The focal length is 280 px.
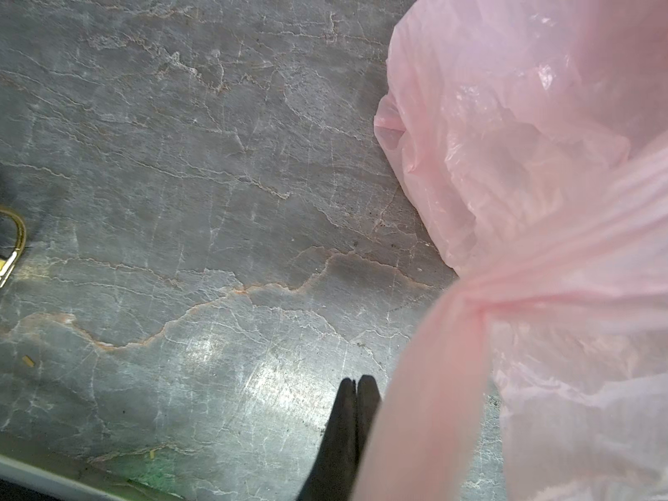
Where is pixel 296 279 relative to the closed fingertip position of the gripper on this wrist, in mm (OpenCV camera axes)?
(-34, -29, 102)

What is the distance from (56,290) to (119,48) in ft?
0.485

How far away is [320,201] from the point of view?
0.202 metres

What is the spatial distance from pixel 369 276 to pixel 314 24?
180 millimetres

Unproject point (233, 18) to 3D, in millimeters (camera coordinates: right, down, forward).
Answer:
(-70, -153, 199)

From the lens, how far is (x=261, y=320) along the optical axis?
0.195m

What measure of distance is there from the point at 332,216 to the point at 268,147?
0.064m

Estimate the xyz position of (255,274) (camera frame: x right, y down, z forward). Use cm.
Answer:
(-5.2, 1.5, 19.5)

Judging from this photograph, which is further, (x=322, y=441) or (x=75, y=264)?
(x=75, y=264)

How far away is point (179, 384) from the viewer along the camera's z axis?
18.8cm

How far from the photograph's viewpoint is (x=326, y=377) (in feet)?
0.651

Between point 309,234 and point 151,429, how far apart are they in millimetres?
149

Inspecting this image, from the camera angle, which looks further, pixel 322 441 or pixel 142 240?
pixel 142 240

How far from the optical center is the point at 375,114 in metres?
0.209

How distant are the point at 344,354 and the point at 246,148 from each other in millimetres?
151

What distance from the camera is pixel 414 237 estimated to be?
20.9 cm

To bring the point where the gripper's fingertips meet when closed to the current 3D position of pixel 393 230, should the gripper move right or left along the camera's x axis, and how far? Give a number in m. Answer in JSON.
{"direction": "right", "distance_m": 0.037}

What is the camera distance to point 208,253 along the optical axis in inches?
7.58

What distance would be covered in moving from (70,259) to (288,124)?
156 mm

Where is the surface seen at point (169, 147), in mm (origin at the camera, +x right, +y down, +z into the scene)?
(-107, -64, 192)

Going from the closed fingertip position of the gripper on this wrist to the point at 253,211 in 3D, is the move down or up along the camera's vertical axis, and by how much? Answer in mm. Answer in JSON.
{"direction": "up", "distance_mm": 73}

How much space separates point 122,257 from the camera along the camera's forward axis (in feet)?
0.613

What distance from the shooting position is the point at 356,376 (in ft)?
0.659

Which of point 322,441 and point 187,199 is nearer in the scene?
point 322,441

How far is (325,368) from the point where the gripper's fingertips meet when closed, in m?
0.107
